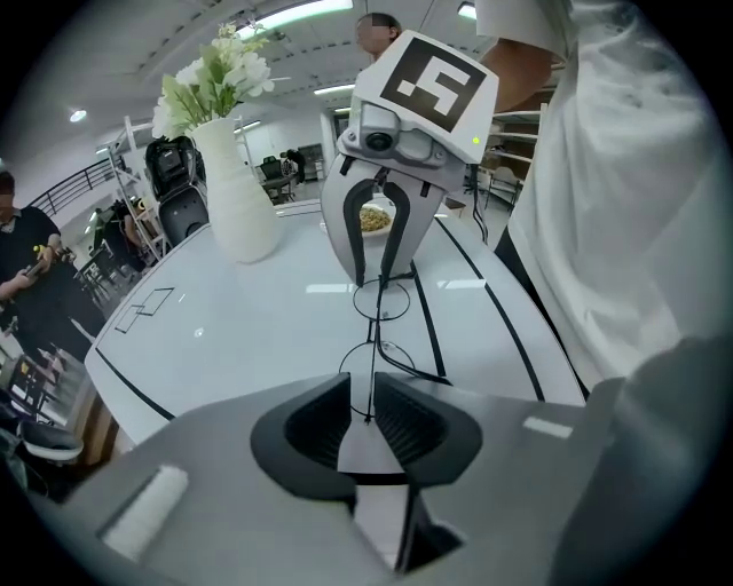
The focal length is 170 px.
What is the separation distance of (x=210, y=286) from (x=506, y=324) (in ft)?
1.27

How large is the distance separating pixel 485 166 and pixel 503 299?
5117mm

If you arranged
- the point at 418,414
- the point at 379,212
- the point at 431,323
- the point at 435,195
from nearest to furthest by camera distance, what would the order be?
the point at 418,414
the point at 435,195
the point at 431,323
the point at 379,212

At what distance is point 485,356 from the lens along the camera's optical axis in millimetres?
119

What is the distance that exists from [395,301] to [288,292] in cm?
12.4

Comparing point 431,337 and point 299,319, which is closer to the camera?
point 431,337

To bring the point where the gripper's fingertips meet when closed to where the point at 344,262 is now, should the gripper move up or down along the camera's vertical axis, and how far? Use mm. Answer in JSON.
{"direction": "up", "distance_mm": 78}

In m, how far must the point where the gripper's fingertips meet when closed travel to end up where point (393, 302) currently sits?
0.08

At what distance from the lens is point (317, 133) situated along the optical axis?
442.4cm

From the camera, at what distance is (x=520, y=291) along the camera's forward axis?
161mm

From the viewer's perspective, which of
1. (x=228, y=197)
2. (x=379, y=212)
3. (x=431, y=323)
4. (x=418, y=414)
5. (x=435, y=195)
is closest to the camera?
(x=418, y=414)

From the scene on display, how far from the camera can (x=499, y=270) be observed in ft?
0.62

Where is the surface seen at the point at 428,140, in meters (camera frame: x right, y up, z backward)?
(0.046, 0.104, -0.092)

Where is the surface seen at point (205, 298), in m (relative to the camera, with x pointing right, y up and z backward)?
(-0.227, -0.012, -0.201)

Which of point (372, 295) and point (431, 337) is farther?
point (372, 295)

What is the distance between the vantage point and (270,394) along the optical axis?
71 mm

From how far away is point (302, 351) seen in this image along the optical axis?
0.460 feet

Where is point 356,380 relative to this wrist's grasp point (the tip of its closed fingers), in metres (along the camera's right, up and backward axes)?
(-0.012, -0.014, -0.010)

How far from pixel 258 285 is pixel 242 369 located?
0.12 metres

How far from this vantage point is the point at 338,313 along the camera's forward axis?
0.552ft

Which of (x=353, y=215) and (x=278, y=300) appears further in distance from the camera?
(x=278, y=300)

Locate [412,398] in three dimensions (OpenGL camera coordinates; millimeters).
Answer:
(24, -51, -71)

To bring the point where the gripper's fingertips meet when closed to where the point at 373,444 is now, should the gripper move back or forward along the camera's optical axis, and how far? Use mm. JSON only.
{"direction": "back", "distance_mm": 20}

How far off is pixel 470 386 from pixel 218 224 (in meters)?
0.34

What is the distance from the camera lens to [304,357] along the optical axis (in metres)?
0.14

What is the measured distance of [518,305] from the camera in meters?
0.15

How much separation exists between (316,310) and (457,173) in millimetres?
177
